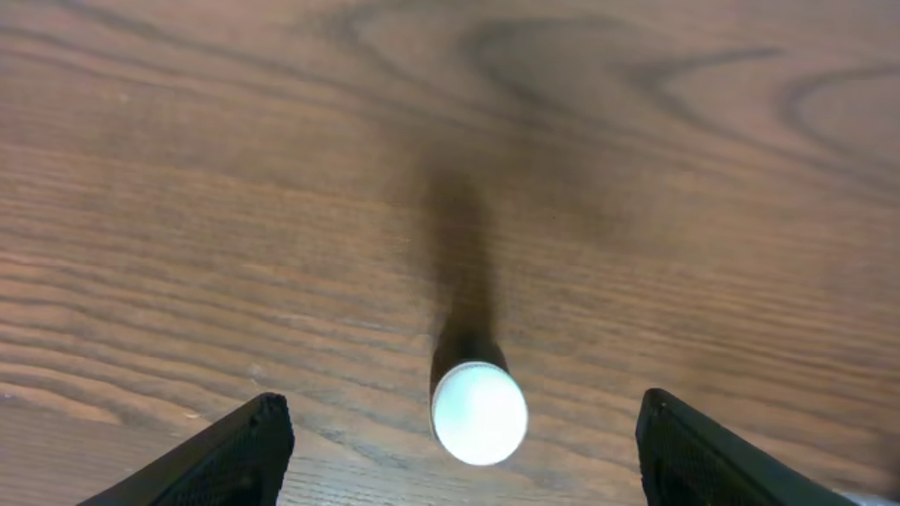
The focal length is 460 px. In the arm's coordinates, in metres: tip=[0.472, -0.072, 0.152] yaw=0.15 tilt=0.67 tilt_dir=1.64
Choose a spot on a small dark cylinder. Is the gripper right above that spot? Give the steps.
Small dark cylinder: at (478, 412)
Going straight down, the gripper lands at: (441, 393)
Offset right in the image ≈ 0.011 m
Offset up in the image ≈ -0.006 m
Image right, in the arm's axes = (cos(yaw), sin(yaw)) = (cos(0.15), sin(0.15)) = (0.989, 0.149)
Image up, in the arm's axes = (-sin(yaw), cos(yaw)) = (-0.149, 0.989)
Move = offset right × image right + offset up × image up = 0.011 × (0.989, 0.149) + (-0.006) × (-0.149, 0.989) = (0.012, -0.004) m
New position = tip + move = (0.472, -0.072) + (0.012, -0.004) = (0.484, -0.076) m
Distance to move = √(0.012² + (-0.004)²) = 0.013 m
Lined up (within 0.02 m)? 0.013 < 0.02, so yes
